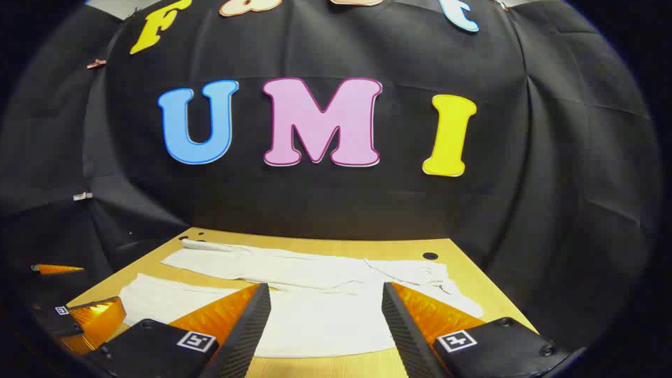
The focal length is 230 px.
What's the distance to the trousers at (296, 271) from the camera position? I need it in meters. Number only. 0.565
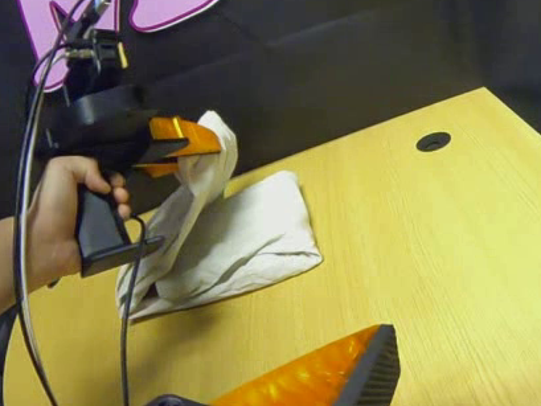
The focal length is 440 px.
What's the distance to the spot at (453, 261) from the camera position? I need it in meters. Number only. 0.410
